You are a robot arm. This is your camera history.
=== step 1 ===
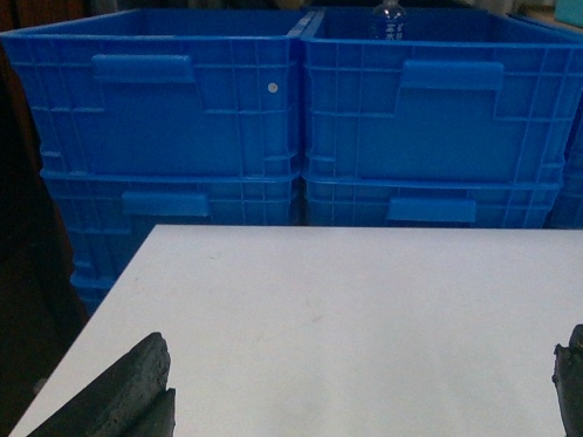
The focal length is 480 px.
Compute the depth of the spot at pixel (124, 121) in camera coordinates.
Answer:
~21.3 in.
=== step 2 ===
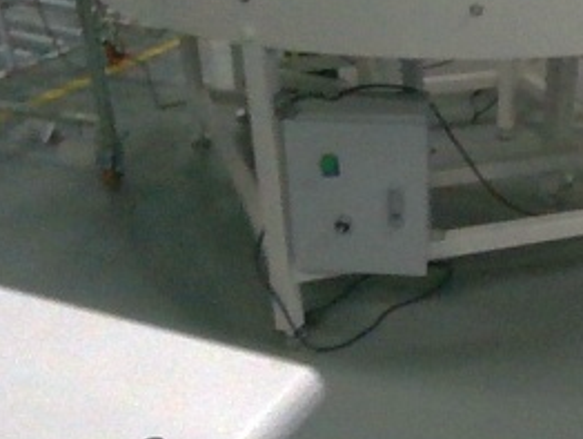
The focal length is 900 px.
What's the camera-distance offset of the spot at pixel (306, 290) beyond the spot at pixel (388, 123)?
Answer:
~16.5 in.
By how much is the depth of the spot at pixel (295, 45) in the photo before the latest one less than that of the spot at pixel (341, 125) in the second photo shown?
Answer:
41.4 in.
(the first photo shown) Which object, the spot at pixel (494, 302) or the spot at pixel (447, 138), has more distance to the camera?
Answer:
The spot at pixel (447, 138).
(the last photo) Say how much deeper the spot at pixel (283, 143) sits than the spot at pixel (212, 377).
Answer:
~43.5 in.
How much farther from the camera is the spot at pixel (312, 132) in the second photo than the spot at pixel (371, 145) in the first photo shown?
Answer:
40.5 in.
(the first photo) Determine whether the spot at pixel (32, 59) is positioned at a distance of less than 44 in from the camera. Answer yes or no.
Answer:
Yes.
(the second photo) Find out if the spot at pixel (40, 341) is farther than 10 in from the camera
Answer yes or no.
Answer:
Yes.
